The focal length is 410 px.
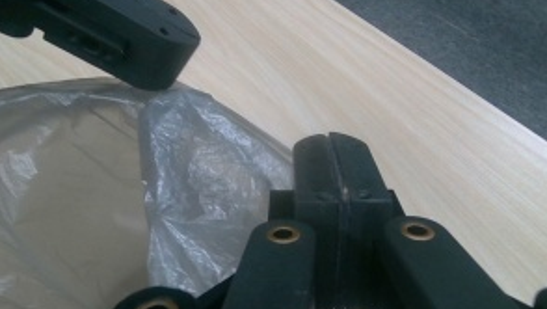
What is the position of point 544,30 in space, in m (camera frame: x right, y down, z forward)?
(0.797, -0.364, 1.138)

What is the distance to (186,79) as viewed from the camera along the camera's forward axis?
1.150ft

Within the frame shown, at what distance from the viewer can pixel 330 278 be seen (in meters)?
0.083

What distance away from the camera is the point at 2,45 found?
0.396m

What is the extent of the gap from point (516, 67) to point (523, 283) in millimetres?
1042

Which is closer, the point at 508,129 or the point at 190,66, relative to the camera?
the point at 508,129

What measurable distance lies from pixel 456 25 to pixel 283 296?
132.2 cm

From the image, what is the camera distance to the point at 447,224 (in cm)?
26.3

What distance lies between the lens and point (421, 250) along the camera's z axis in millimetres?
66

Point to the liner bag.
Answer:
(36, 222)

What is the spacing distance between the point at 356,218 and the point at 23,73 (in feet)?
1.292

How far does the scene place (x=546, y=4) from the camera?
1.186 m

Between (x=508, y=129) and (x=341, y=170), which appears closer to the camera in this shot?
(x=341, y=170)

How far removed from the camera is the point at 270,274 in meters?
0.062

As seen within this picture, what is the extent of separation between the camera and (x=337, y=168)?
9.4 centimetres

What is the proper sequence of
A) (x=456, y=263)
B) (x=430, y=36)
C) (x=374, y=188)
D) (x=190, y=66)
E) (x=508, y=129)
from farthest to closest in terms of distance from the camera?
(x=430, y=36)
(x=190, y=66)
(x=508, y=129)
(x=374, y=188)
(x=456, y=263)

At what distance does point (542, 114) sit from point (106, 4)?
115.7cm

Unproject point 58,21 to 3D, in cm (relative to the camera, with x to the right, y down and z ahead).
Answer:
(-5.9, -3.7, 11.2)
